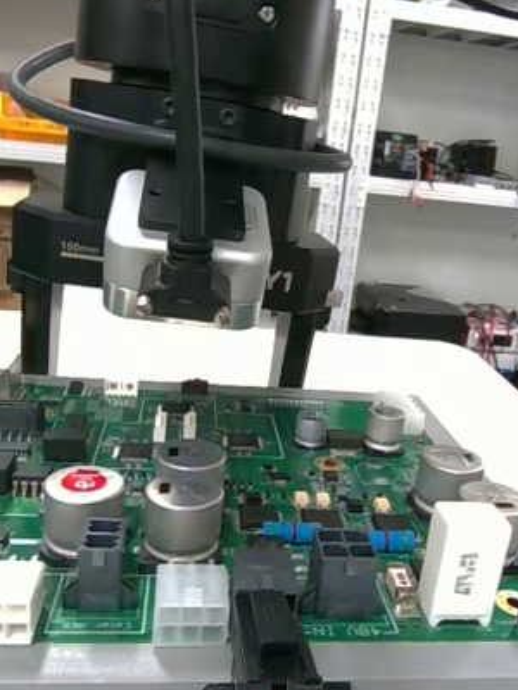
- Which of these is closer to the viewer: the spot at (487, 181) or the spot at (14, 147)? Answer in a sentence.
- It looks like the spot at (14, 147) is nearer.
- How far does the camera sit from the spot at (508, 112) in feet? Roughly is fine. Tell me briefly.
- Roughly 9ft.
- How far is the spot at (178, 269) to the spot at (14, 147) in feet? Roughly is fine. Tell me briefly.
- About 8ft.
